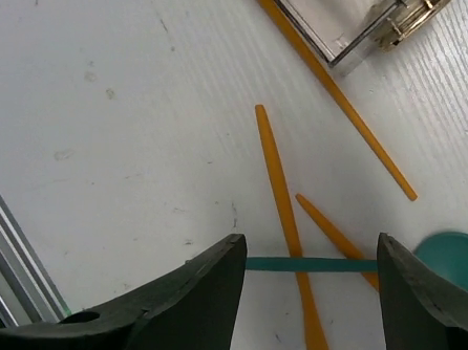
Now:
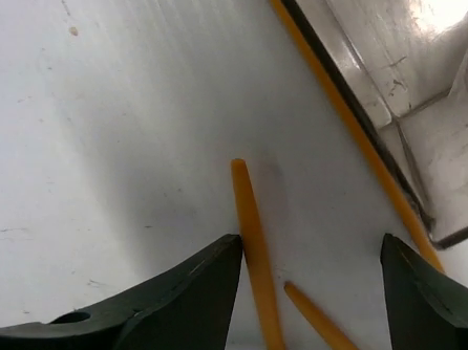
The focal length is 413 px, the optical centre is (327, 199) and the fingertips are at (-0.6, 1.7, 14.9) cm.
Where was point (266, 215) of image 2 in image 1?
[279, 145]
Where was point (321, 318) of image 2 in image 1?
[323, 220]
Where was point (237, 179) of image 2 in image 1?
[259, 119]
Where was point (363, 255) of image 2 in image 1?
[345, 166]
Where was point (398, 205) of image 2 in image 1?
[361, 130]
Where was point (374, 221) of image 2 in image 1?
[347, 141]
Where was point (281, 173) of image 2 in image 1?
[285, 113]
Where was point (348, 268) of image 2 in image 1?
[336, 177]
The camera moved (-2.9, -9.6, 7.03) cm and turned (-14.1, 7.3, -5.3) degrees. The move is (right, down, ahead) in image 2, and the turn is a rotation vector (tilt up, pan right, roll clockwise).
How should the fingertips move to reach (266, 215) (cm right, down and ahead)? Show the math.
Match in image 1: (279, 145)
Lens distortion: small
With the camera's turn undone = (279, 145) rotated by (14.1, -7.3, 5.3) degrees = (230, 26)
Disparity in y = 26 - 215 = -189 px
Pixels from centre = 26 - 199 = -173 px
Depth = (focal length * move down - pixels from centre * move ahead) / disparity = (413 * (-9.6) - (-173) * 7.03) / (-189) = (-3964.8 - (-1216.19)) / (-189) = -2748.61 / (-189) = 14.5 cm
Right of the camera = (x - centre x) * depth / focal length = (266 - 327) * 14.5 / 413 = -2.1 cm
Down from the camera = (y - centre y) * depth / focal length = (215 - 199) * 14.5 / 413 = 0.6 cm
From the fingertips = (right, down, depth) - fingertips = (-2.1, 0.6, 14.5) - (-0.6, 1.7, 14.9) = (-1.5, -1.1, -0.4) cm
Would closing now pinch that exact spot? maybe
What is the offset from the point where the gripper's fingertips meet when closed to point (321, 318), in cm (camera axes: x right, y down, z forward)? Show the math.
Match in image 1: (323, 220)
Lens distortion: small
With the camera's turn undone = (323, 220) rotated by (14.1, -7.3, 5.3) degrees = (272, 114)
Disparity in y = 114 - 318 = -204 px
Pixels from centre = 114 - 199 = -85 px
Depth = (focal length * move down - pixels from centre * move ahead) / disparity = (413 * (-9.6) - (-85) * 7.03) / (-204) = (-3964.8 - (-597.55)) / (-204) = -3367.25 / (-204) = 16.5 cm
Right of the camera = (x - centre x) * depth / focal length = (321 - 327) * 16.5 / 413 = -0.2 cm
Down from the camera = (y - centre y) * depth / focal length = (318 - 199) * 16.5 / 413 = 4.8 cm
From the fingertips = (right, down, depth) - fingertips = (-0.2, 4.8, 16.5) - (-0.6, 1.7, 14.9) = (0.4, 3.1, 1.6) cm
Would closing now pinch that exact spot? no
